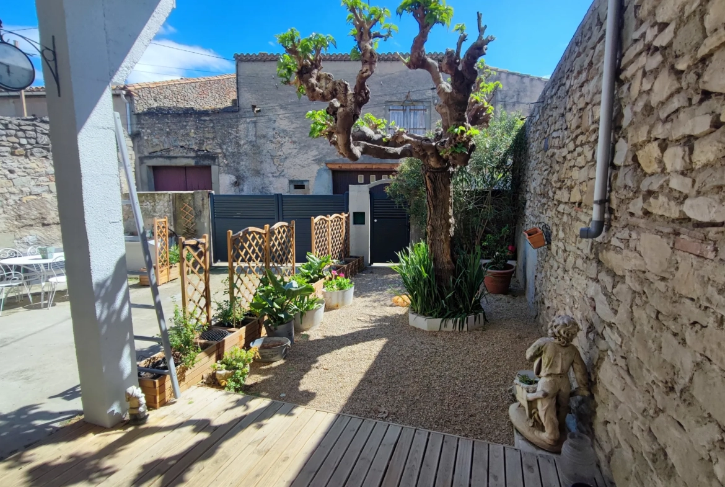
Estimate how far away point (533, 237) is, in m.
3.777
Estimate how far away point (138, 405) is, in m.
2.418
